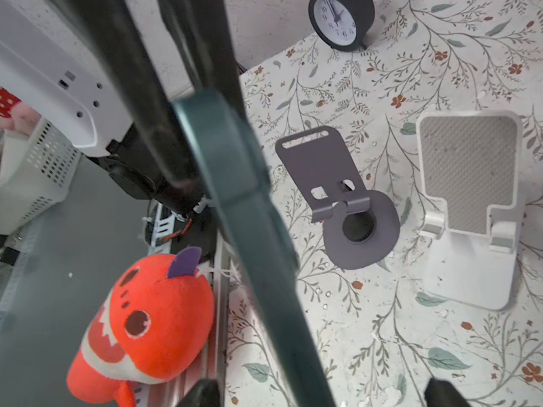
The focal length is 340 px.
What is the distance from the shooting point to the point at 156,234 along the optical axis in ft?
1.763

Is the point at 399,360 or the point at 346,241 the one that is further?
the point at 346,241

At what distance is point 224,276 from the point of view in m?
0.426

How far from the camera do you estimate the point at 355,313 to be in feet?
1.009

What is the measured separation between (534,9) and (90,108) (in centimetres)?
48.6

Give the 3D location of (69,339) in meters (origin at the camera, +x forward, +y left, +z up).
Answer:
(0.537, 0.279, -0.181)

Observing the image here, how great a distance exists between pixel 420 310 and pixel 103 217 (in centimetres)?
57.4

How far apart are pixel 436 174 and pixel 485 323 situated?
4.58 inches

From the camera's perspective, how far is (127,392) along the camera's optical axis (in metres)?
0.364

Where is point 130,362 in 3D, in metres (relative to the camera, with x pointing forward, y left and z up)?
(0.325, 0.120, -0.131)

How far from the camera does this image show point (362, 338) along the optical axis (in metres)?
0.294

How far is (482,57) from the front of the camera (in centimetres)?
35.8

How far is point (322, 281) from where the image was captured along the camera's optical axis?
1.124 ft

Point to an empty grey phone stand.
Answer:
(345, 203)

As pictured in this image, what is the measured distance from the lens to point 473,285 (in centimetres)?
25.3

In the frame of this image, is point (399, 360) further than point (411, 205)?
No

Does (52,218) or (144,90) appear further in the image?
(52,218)

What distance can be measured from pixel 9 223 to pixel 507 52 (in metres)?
0.927

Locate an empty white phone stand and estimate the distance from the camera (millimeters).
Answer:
[469, 203], 231 millimeters

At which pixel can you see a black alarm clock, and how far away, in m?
(341, 7), 0.443 m
